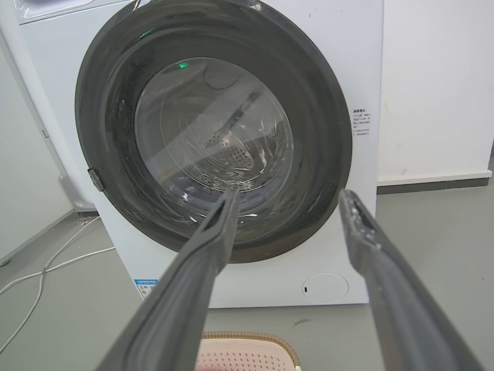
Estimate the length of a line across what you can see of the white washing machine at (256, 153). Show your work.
True size ≈ 60.4 cm
Edge pixels: (68, 153), (376, 153)
Apparent size = 376 - 68 = 308 px
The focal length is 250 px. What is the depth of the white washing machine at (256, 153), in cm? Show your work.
Distance from the camera = focal length · true size / apparent size = 250 · 60.4 / 308 = 49.0 cm
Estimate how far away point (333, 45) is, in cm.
39.0
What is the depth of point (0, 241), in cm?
96.3
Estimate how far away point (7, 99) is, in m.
1.004
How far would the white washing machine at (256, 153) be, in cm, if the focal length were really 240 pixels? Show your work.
Distance from the camera = focal length · true size / apparent size = 240 · 60.4 / 308 = 47.1 cm
